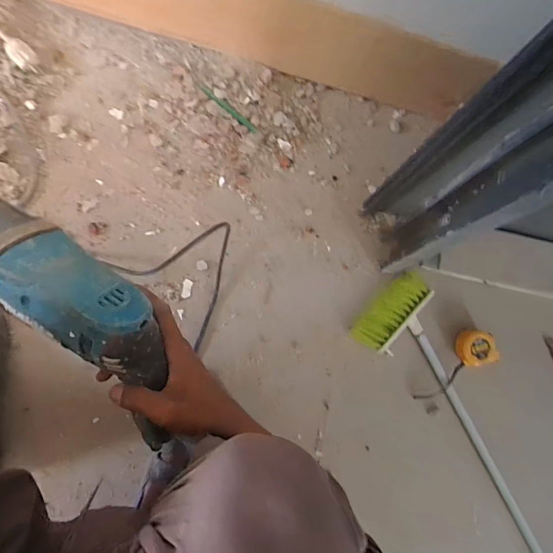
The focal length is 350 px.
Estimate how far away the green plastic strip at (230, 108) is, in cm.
63.6
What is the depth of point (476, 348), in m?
0.658
